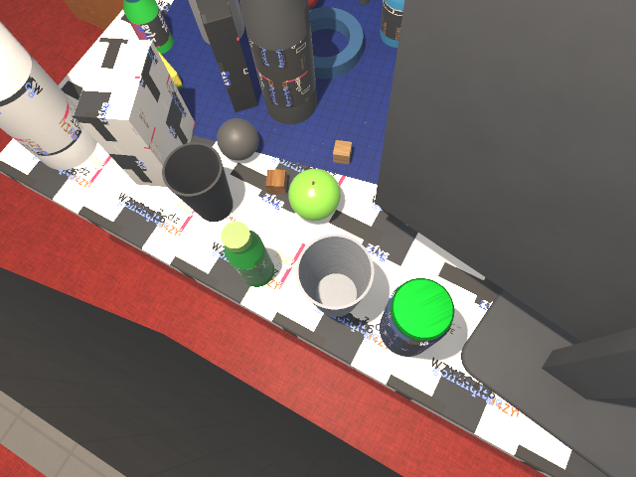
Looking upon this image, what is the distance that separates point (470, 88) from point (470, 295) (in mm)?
343

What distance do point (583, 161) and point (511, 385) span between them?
13.21 inches

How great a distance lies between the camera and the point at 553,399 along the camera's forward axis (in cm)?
52.7

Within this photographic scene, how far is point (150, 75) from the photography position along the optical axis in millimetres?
538

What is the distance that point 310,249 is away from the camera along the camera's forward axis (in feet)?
1.67

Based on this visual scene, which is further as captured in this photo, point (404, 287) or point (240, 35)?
point (240, 35)

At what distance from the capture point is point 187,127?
2.167 ft

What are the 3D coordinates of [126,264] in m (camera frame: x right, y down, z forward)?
(-0.658, 0.091, 1.612)

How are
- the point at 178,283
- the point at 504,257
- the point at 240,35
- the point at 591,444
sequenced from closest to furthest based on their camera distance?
1. the point at 504,257
2. the point at 591,444
3. the point at 240,35
4. the point at 178,283

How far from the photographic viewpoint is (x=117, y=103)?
0.51 meters

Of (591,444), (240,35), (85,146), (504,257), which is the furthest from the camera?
(240,35)

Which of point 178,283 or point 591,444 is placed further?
point 178,283

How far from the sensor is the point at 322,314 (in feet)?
1.91

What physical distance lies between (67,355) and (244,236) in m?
0.20

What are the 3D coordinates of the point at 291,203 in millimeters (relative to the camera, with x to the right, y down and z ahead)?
(-33, -45, 593)

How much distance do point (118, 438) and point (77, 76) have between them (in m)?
0.64

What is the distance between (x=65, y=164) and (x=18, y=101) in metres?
0.13

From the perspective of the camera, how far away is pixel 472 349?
21.65 inches

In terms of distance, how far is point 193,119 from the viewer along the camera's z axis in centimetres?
68.0

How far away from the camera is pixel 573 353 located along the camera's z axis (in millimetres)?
478

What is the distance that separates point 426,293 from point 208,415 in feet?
0.94

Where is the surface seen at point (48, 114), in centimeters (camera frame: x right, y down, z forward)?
(-33.5, -15.4, 58.2)

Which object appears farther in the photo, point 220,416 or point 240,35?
point 240,35
